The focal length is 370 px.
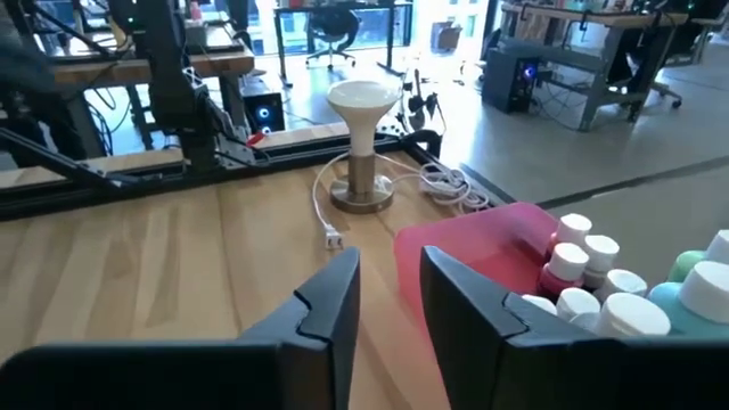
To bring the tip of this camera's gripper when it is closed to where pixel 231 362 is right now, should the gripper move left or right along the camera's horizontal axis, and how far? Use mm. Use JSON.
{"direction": "left", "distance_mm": 23}

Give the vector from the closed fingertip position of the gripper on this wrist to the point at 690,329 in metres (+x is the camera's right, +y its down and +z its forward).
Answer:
(0.173, 0.053, 0.096)

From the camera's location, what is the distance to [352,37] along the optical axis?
4.691m

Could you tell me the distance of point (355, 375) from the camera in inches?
12.94

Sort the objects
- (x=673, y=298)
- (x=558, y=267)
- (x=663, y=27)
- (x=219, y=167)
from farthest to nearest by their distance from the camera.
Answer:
1. (x=663, y=27)
2. (x=219, y=167)
3. (x=558, y=267)
4. (x=673, y=298)

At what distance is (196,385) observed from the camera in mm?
35

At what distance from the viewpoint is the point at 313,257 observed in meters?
0.462

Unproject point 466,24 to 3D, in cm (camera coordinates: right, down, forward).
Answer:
(132.2, -224.8, 469.4)

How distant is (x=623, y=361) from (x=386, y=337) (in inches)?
13.57

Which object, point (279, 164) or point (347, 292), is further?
point (279, 164)

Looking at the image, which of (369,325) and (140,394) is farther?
(369,325)

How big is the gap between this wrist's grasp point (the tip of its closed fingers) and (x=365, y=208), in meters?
0.430

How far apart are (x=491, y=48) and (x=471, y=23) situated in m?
1.469

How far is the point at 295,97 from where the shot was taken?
375.5 cm

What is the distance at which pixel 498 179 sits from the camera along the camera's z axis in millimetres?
2377

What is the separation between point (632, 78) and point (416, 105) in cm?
197.8

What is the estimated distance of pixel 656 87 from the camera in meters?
3.490

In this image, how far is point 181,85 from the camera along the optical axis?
0.521 meters

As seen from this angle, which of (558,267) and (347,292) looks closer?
(347,292)

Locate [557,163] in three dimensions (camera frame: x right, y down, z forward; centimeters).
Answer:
(134.6, -26.0, 254.8)

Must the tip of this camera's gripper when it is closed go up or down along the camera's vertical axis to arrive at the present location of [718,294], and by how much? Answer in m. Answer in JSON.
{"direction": "down", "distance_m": 0.031}

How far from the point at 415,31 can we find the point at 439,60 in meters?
0.579

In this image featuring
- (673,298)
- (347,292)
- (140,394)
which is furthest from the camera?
(673,298)

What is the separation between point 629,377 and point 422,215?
502 millimetres

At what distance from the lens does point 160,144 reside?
253.3 centimetres

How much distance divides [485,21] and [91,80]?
4.183m

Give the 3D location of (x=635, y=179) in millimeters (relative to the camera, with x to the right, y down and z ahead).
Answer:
(1740, -138, 2344)
